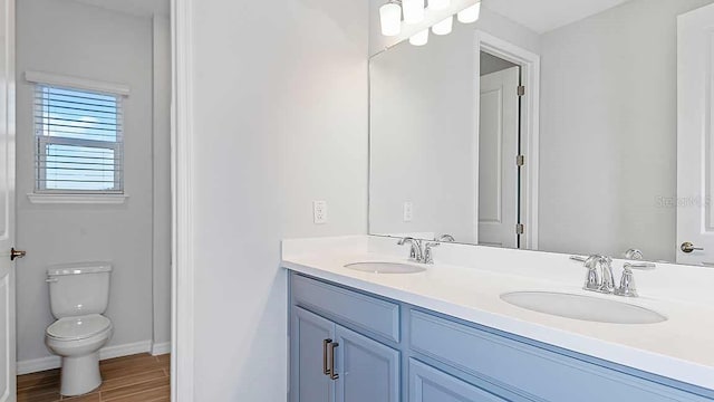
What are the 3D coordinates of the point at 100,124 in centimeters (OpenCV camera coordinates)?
(-179, -53, 295)

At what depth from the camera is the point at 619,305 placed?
110cm

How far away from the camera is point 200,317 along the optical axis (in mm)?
1702

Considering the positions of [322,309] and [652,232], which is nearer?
[652,232]

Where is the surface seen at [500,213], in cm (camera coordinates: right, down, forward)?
(55, 5, 162)

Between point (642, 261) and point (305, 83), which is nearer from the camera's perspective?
point (642, 261)

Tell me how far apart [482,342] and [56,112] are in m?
3.05

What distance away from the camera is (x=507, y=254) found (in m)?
1.54

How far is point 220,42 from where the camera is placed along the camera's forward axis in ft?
5.75

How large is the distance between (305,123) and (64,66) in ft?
6.42

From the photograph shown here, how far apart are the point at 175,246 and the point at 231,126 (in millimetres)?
535

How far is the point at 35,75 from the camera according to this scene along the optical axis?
2.67 metres

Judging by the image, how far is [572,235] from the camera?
1.38 meters

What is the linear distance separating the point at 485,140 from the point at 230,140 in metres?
1.05

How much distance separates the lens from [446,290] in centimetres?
122

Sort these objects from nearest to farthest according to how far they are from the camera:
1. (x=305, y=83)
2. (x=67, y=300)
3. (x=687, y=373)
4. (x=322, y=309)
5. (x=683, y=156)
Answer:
1. (x=687, y=373)
2. (x=683, y=156)
3. (x=322, y=309)
4. (x=305, y=83)
5. (x=67, y=300)

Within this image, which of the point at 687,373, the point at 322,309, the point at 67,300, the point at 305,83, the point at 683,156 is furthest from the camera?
the point at 67,300

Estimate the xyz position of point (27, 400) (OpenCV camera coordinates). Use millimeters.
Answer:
(-1809, 1093, 2324)

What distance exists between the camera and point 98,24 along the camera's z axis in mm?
2902

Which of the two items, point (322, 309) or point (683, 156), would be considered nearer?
point (683, 156)

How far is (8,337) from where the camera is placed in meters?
1.79

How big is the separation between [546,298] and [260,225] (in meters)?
1.15

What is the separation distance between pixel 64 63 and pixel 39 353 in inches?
74.2
